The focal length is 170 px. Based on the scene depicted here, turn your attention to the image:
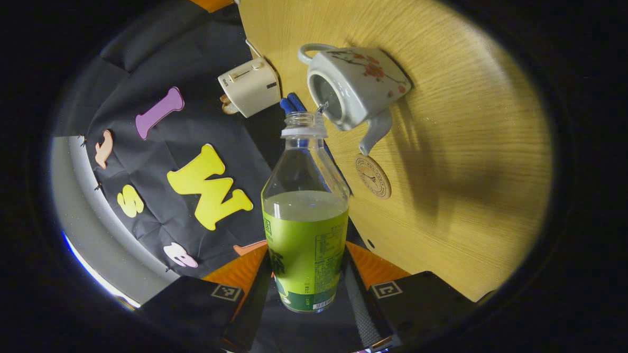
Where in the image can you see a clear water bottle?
[304, 219]

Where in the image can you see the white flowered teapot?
[357, 89]

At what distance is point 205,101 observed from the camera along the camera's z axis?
53.6cm

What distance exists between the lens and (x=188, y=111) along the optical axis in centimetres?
52.9

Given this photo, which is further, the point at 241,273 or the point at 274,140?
the point at 274,140

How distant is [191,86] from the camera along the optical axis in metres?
0.486

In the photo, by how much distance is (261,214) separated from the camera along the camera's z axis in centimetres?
66.3

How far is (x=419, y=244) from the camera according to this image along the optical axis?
0.258m

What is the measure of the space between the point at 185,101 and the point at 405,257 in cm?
102.2

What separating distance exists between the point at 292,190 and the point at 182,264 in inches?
46.58

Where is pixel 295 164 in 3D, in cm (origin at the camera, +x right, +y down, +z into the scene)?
(-1.0, -0.7, 9.3)

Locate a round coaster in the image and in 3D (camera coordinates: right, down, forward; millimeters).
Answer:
(372,176), at (111, 1, 307)

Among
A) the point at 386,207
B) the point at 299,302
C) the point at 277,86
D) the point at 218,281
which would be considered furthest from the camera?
the point at 277,86

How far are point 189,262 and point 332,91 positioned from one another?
1.154 meters

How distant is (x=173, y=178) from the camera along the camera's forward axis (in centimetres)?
56.8

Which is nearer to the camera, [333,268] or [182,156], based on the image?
[333,268]

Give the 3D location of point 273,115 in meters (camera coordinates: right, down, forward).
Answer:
(-0.153, -0.265, 0.599)

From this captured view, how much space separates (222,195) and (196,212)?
0.608 feet

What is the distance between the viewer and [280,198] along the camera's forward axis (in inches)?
3.48

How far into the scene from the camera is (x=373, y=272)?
82 millimetres
